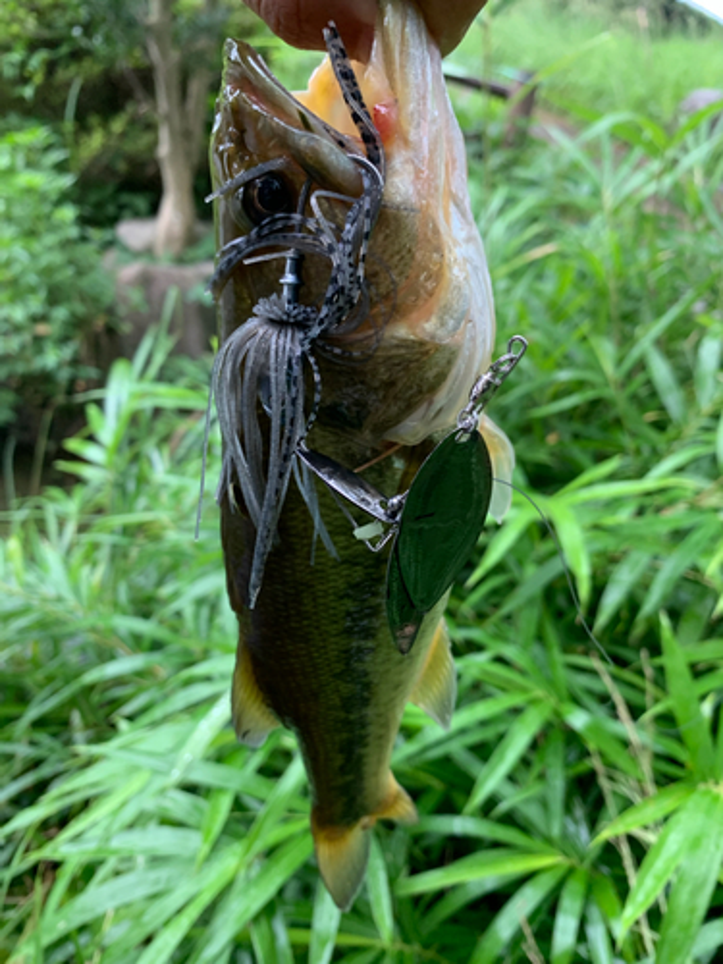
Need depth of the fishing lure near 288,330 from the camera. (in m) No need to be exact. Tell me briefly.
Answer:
From the lens, the fishing lure near 288,330 is about 0.19 m away.
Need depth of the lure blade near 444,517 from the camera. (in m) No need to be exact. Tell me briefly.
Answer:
From the lens, the lure blade near 444,517 is about 0.19 m away.
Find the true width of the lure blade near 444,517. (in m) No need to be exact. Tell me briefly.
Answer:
The estimated width of the lure blade near 444,517 is 0.02 m.
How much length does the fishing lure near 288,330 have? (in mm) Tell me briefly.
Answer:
Taking its longest dimension, the fishing lure near 288,330 measures about 139 mm.
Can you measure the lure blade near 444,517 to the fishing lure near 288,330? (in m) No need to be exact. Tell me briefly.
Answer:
Going straight from the lure blade near 444,517 to the fishing lure near 288,330 covers 0.06 m.
